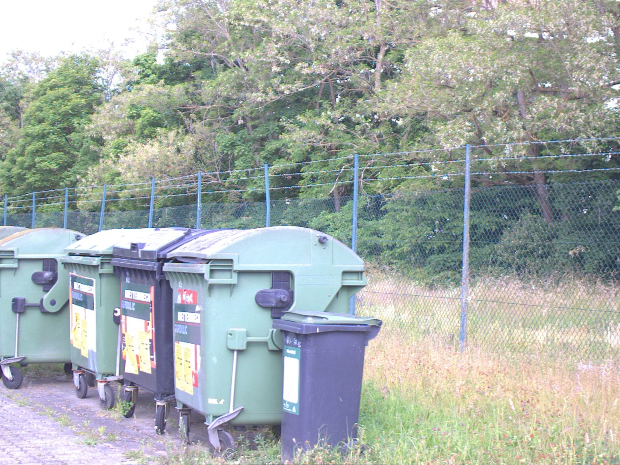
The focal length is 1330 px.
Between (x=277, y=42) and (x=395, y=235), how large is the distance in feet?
31.4

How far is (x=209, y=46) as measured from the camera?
5441 cm

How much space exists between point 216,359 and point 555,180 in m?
30.4

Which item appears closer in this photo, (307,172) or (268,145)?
(307,172)

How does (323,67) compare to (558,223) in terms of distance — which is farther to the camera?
(323,67)

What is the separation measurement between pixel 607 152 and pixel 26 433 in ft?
74.0

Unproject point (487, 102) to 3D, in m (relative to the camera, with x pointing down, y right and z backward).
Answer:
(-3.24, 4.43, -33.21)

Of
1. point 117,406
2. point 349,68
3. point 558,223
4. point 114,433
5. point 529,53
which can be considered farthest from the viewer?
point 349,68

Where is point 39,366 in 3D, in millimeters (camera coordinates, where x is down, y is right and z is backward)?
(1220, -2483, -12165)

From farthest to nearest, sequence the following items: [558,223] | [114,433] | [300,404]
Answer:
1. [558,223]
2. [114,433]
3. [300,404]

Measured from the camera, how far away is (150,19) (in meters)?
51.0

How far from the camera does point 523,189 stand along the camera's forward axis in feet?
129

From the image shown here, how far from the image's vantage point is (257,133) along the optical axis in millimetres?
49794

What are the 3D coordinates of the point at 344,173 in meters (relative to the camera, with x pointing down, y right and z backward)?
(-2.04, 1.19, -46.08)

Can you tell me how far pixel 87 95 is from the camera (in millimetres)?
72619

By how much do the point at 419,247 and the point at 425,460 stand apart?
106ft

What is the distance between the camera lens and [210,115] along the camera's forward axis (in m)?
54.5

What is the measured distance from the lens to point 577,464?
6.41m

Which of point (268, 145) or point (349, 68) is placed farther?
point (268, 145)

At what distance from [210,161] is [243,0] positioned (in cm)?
664

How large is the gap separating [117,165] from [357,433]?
5731cm

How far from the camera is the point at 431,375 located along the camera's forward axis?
11904mm

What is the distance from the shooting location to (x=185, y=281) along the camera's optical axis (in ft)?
28.9
